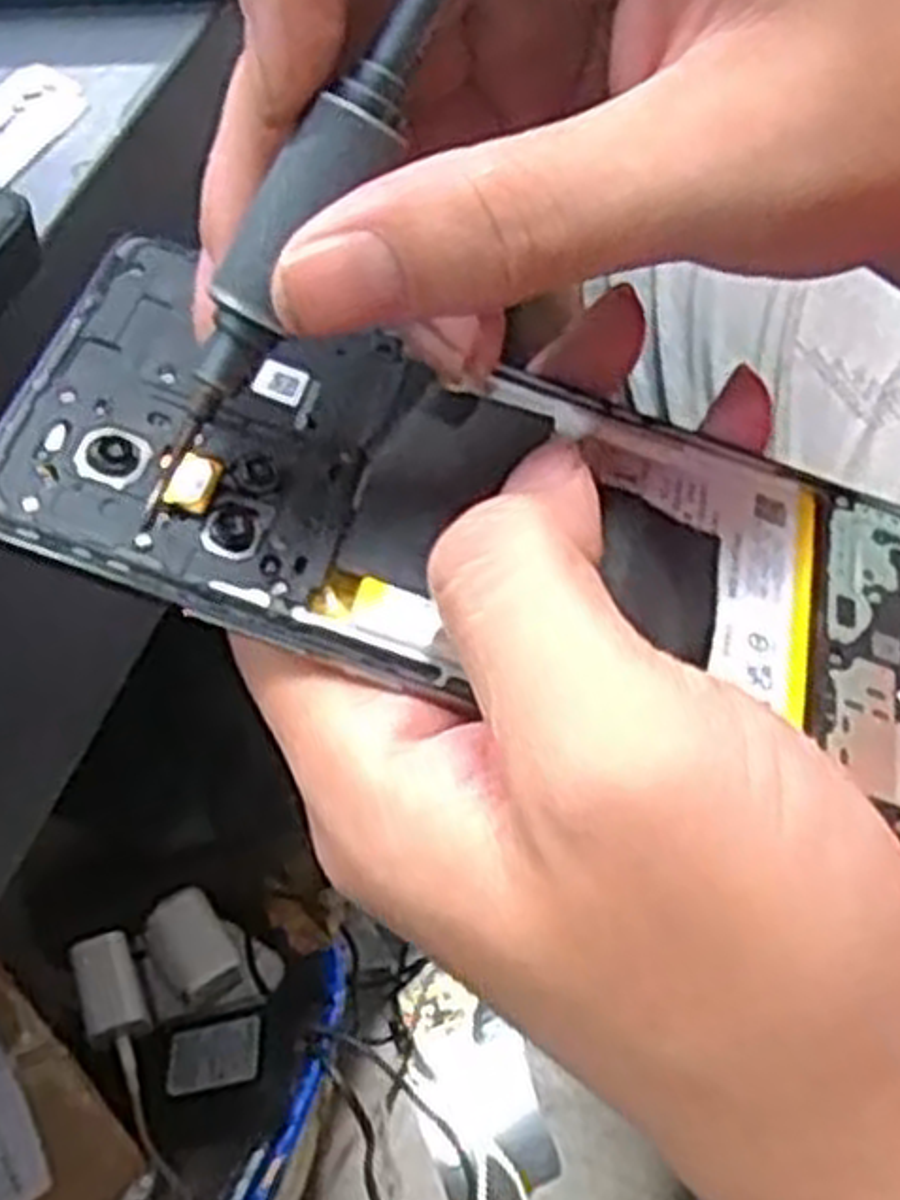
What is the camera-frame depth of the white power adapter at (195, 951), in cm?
65.6
